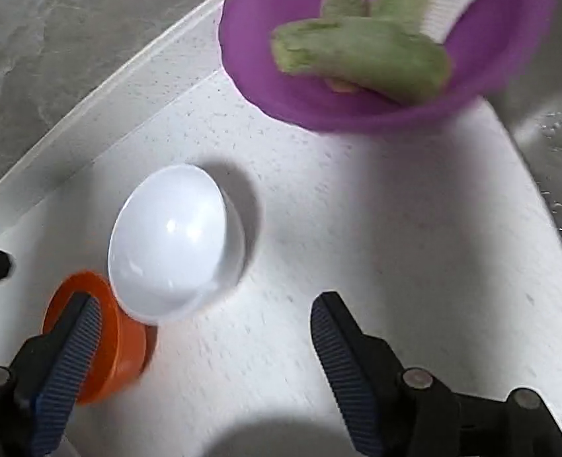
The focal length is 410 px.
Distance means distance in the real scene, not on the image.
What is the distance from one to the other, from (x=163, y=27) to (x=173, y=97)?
77 mm

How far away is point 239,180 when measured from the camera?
30.9cm

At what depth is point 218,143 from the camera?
0.33 m

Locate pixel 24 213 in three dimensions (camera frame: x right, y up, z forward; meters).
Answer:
(-0.355, 0.016, 0.473)

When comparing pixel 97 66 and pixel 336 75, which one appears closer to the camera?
pixel 336 75

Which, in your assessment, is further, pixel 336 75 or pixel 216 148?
pixel 216 148

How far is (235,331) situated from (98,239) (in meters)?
0.19

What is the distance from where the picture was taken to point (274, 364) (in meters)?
0.25

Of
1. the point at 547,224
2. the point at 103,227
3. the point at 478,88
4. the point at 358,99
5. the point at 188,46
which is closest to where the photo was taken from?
the point at 478,88

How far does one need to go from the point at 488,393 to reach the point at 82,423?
13.39 inches

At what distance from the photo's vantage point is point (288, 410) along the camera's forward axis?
9.43 inches

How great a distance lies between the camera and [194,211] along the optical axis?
31.7 cm

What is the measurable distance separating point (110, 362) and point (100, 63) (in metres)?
0.27

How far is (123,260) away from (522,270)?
0.893ft

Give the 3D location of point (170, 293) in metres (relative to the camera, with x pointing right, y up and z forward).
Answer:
(-0.083, -0.051, 0.295)

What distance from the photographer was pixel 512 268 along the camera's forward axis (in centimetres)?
20.0

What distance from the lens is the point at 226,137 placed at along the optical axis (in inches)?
12.88

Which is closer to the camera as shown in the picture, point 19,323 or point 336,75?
point 336,75

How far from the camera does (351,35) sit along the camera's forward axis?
0.643 feet

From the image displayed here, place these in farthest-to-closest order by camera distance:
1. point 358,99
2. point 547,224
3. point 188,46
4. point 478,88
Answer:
point 188,46, point 358,99, point 547,224, point 478,88

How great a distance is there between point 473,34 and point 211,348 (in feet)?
0.90

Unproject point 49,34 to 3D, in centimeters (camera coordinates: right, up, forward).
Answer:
(-19.3, 16.6, 26.9)

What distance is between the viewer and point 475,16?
0.656ft
